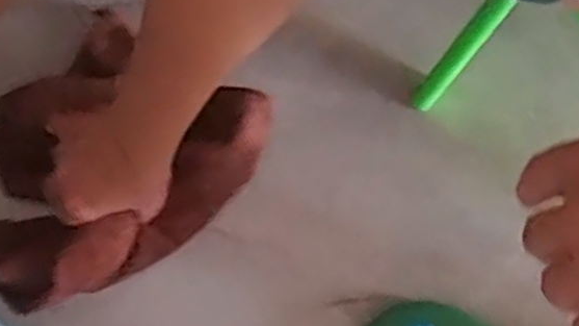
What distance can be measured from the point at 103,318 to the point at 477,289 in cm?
28.9

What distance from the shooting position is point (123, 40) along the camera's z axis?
0.688 m

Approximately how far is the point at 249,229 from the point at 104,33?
0.683 feet

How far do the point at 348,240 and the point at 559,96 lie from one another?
21.5 cm

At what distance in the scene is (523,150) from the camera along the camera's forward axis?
26.37 inches

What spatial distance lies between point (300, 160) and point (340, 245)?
0.256 feet

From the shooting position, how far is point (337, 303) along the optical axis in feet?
2.021

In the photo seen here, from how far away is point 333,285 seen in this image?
62.8 centimetres

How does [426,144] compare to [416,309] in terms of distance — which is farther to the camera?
[426,144]

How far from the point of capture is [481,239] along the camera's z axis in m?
0.639

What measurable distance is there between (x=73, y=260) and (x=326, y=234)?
20.1 cm

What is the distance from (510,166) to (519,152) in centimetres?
1.5

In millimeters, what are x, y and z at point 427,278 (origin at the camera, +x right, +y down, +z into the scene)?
(108, 90, 626)

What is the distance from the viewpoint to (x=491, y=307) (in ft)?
1.989

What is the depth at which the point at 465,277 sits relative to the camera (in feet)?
2.045

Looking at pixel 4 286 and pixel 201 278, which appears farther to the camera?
pixel 201 278

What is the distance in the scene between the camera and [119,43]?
2.251 ft

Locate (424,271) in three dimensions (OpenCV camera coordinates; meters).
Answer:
(0.106, 0.085, 0.631)

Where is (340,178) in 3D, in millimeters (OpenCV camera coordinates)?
(42, 13, 667)

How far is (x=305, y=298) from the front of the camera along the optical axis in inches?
24.47

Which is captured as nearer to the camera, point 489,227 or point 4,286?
point 4,286
